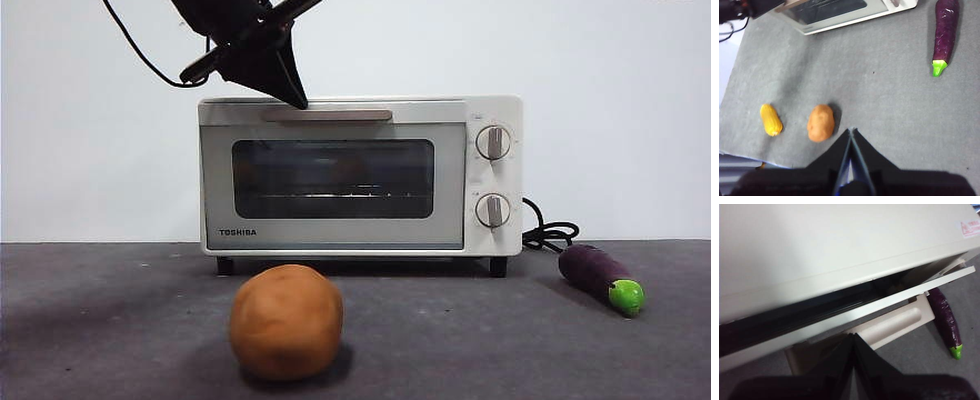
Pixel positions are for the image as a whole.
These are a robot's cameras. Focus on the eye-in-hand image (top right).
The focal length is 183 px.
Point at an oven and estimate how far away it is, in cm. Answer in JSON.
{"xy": [842, 9], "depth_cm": 46.1}
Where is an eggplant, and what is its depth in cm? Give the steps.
Location: (944, 33)
Endpoints: (935, 37), (955, 39)
Size in pixels = sqrt((955 - 935)**2 + (39 - 37)**2) = 20 px
Real size ~ 3.7 cm
Depth = focal length * real size / size in pixels = 183 * 3.7 / 20 = 33.9 cm
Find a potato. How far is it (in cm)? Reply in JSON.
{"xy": [820, 123], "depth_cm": 42.7}
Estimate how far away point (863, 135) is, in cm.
41.5
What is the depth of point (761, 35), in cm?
81.8
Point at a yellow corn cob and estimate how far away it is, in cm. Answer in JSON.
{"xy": [771, 119], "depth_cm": 55.8}
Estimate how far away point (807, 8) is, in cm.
48.6
